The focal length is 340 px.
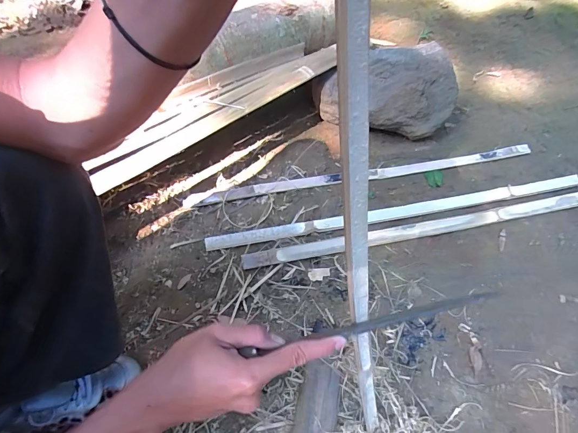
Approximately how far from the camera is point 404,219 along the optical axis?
760 millimetres

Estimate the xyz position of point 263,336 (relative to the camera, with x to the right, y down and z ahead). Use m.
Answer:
(-0.023, 0.109, 0.312)

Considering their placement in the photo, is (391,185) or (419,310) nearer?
(419,310)

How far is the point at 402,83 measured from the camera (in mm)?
754

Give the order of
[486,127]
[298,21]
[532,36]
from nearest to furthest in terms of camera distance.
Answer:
[298,21]
[486,127]
[532,36]

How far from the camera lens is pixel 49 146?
26.8cm

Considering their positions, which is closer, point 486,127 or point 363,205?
point 363,205

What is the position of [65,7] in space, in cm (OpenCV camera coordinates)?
(-87.9, -82.3, 135.3)

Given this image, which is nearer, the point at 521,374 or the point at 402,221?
the point at 521,374

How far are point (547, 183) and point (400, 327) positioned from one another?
53.7 centimetres

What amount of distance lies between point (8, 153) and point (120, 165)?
14.30 inches

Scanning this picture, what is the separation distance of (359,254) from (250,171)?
0.603 m

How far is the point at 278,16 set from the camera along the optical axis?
2.539ft

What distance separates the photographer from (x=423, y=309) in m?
0.657

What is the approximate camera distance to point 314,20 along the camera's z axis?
0.811 meters

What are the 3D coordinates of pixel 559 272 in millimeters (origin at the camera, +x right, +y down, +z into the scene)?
(562, 115, 702)

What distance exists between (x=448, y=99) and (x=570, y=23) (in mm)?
1116

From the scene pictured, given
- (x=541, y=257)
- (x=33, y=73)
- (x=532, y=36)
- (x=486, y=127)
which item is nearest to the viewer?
(x=33, y=73)

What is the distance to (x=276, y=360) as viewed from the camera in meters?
0.290

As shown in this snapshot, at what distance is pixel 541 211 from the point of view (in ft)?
2.561

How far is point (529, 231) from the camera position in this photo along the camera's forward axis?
758 millimetres

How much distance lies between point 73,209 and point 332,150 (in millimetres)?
685

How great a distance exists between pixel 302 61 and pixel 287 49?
4.3 centimetres
